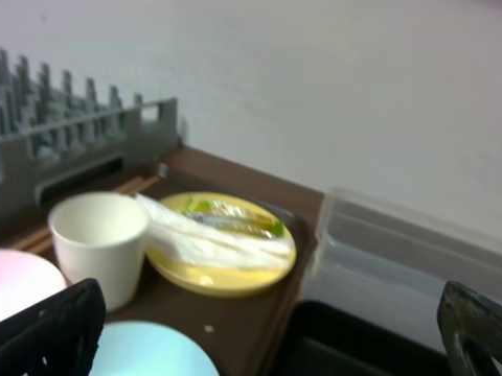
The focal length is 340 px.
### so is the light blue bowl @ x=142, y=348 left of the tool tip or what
yep

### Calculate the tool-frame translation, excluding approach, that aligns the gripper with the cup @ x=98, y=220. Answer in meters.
left by 0.153 m, then down by 0.084 m

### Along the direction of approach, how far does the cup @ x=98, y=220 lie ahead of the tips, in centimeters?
19.3 cm

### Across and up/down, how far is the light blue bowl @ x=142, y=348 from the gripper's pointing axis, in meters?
left by 0.090 m, then down by 0.136 m

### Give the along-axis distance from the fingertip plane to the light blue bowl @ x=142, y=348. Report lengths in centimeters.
10.0 cm

